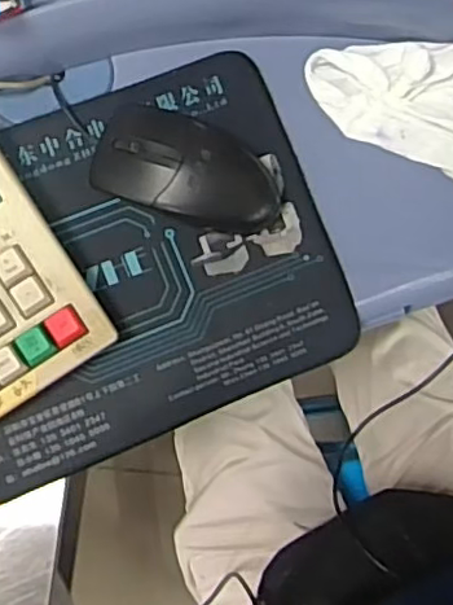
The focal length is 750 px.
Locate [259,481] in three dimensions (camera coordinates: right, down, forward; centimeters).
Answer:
(2.8, 15.3, 65.1)

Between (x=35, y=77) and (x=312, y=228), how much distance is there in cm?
19.3

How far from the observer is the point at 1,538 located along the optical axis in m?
0.532

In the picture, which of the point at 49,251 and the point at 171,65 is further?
the point at 171,65

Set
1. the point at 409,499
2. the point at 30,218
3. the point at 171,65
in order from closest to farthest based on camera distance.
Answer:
the point at 30,218, the point at 171,65, the point at 409,499

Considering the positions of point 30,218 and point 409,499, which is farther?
point 409,499

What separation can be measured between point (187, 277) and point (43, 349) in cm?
9.4

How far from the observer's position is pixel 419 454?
0.675m

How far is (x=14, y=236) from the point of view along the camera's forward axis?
41.1 cm

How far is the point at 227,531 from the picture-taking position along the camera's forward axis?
63.8 centimetres

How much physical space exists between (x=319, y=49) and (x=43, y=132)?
17.5 centimetres

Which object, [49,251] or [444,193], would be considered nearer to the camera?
[49,251]

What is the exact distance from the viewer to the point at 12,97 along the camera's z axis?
0.448 meters

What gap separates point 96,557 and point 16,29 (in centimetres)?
90.4

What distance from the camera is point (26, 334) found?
0.411 meters

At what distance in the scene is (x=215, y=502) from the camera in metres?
0.638

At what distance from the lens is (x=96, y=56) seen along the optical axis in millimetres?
456

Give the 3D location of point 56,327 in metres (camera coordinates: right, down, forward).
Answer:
(-0.094, 0.013, 0.413)

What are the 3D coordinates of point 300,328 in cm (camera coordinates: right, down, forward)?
(4.5, 1.5, 45.3)

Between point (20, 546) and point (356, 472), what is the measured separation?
0.348 metres

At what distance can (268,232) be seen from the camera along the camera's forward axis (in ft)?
1.479

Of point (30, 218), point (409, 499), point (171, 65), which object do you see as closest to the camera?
point (30, 218)

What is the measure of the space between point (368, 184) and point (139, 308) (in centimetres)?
16.1
